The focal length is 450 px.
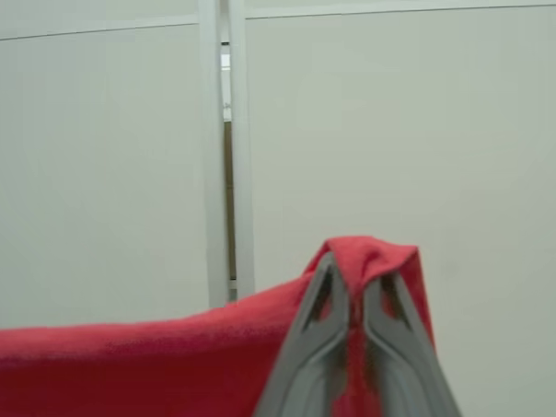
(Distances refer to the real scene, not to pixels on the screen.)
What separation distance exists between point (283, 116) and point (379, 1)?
0.906 ft

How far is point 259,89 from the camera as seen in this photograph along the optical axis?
2.770ft

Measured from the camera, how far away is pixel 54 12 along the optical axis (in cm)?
92.0

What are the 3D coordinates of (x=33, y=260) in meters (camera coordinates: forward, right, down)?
(0.879, -0.439, 0.094)

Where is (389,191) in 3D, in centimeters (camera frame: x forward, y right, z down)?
(79.3, 19.9, -3.0)

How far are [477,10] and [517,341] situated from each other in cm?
59.8

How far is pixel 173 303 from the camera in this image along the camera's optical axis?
832 millimetres

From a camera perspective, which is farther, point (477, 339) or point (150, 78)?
point (150, 78)

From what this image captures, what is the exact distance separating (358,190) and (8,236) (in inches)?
25.30

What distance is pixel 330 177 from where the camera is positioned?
2.661 feet

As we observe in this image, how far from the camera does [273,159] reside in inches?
32.65

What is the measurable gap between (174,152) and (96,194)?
0.530ft

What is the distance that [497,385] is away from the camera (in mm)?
726

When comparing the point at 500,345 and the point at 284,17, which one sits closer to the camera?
the point at 500,345

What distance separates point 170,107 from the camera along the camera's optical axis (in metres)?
0.864

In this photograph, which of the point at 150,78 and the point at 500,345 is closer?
the point at 500,345

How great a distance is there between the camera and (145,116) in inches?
34.24

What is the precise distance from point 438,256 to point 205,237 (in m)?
0.414

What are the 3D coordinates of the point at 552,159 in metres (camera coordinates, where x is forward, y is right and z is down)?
(0.752, 0.486, -0.088)

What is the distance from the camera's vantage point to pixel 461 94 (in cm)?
78.8

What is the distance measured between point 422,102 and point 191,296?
0.538 metres
